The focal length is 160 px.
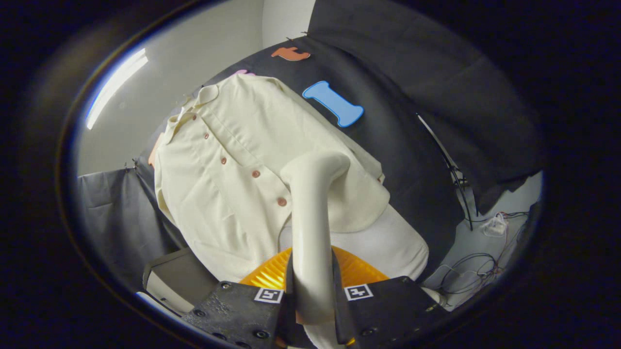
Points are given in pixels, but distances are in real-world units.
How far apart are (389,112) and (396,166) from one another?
295 mm

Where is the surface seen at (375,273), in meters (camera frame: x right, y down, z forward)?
(0.042, 0.074, 0.087)

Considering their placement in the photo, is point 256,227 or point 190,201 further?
point 190,201

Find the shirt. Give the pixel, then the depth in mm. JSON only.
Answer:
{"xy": [233, 170], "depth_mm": 261}

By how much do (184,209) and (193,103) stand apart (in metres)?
0.37

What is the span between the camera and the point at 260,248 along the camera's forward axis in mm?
230

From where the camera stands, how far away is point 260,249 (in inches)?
9.04

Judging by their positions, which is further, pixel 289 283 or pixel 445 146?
pixel 445 146

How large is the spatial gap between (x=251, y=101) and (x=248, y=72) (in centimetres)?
71.9

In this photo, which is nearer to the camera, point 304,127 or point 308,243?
point 308,243

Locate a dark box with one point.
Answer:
(177, 276)

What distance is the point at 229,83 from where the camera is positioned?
1.079ft

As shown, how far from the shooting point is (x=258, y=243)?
0.763 feet

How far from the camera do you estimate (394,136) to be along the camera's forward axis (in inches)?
23.78

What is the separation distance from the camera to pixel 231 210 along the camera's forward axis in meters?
0.25

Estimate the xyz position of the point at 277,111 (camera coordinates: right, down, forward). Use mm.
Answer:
(-74, -159, 284)

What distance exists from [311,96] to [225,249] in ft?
2.44

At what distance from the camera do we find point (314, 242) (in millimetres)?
118

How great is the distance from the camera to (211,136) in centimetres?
28.2
